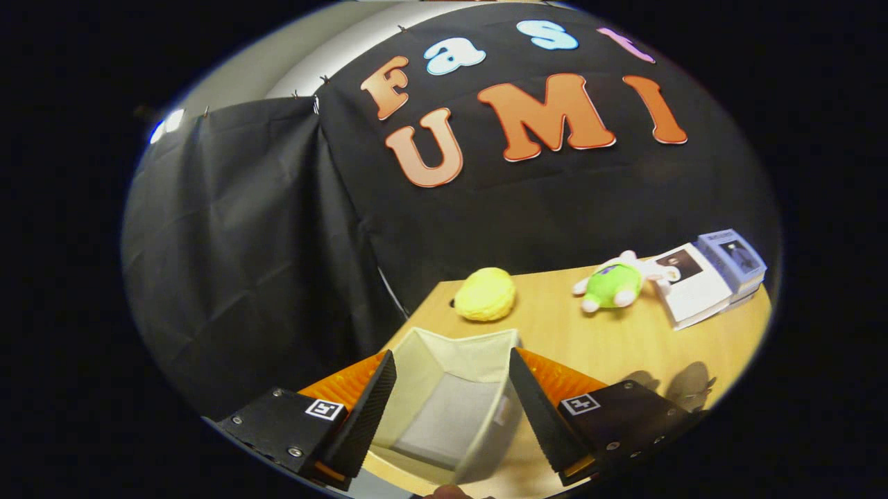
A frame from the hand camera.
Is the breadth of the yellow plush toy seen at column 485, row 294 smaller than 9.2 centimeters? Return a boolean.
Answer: false
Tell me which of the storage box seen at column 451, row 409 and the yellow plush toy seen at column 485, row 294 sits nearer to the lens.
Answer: the storage box
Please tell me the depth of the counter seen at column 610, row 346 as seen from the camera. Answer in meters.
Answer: roughly 0.318 meters
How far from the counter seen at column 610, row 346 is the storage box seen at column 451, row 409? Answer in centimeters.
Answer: roughly 32.2 centimeters
